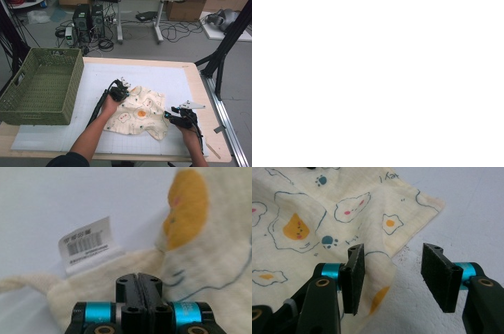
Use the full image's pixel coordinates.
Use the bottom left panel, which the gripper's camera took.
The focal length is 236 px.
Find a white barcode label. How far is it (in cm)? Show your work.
Location: (90, 246)
Endpoints: (62, 258), (111, 237)
Size in the image = √((111 − 62)² + (258 − 237)²) = 53 px
True size ≈ 3.1 cm
Depth = focal length × true size / size in the image = 236 × 3.1 / 53 = 13.8 cm
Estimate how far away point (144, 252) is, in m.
0.114
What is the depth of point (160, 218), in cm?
14.0
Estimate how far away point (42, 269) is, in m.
0.133
